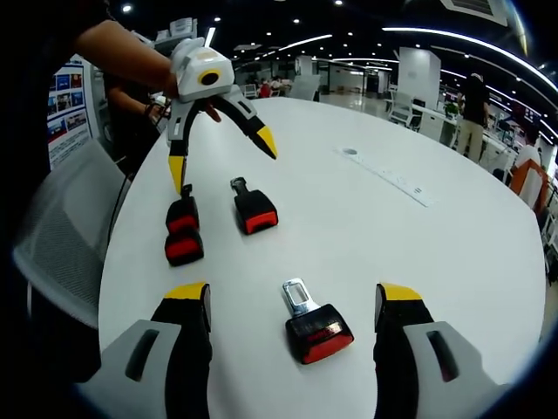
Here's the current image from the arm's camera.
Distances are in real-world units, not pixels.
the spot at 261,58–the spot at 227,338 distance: 707.5 cm
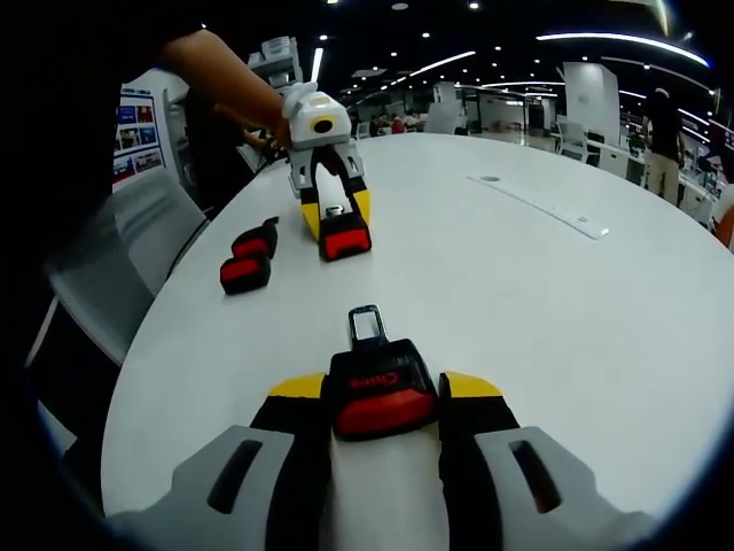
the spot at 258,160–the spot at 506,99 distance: 631.9 cm
